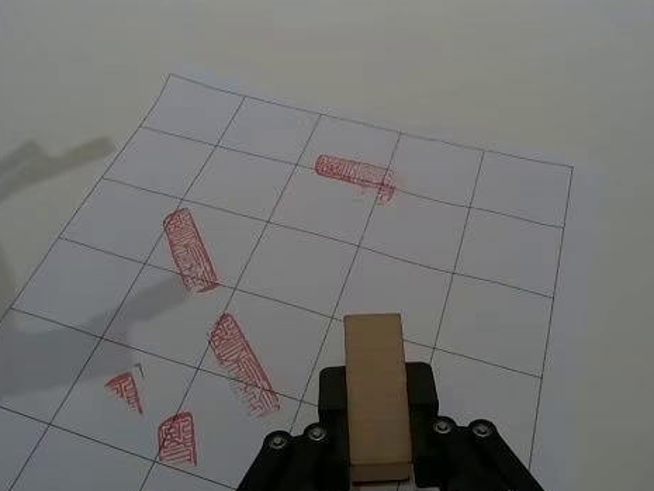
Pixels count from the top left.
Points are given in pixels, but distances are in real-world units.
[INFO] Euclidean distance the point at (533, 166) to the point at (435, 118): 0.05m
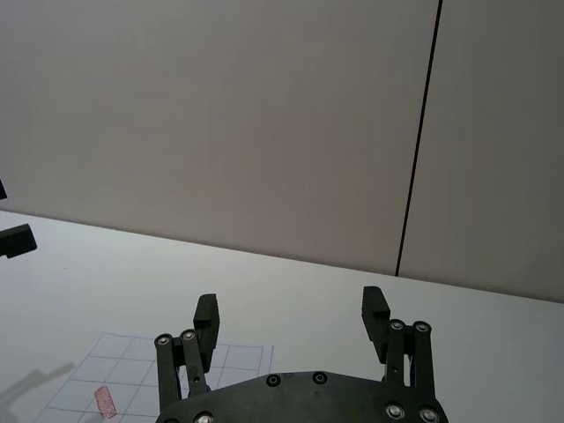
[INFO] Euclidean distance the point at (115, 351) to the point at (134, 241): 0.27m
